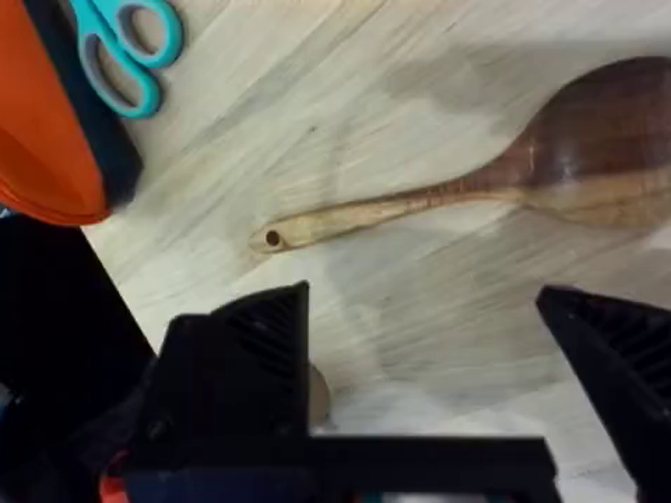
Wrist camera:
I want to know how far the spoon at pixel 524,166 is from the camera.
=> About 24.4 cm
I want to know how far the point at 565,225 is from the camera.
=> About 25.2 cm
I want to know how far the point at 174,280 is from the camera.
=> About 36.5 cm
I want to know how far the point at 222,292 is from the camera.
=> About 34.9 cm
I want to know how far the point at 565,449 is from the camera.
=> About 27.9 cm
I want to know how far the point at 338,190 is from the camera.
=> About 29.6 cm
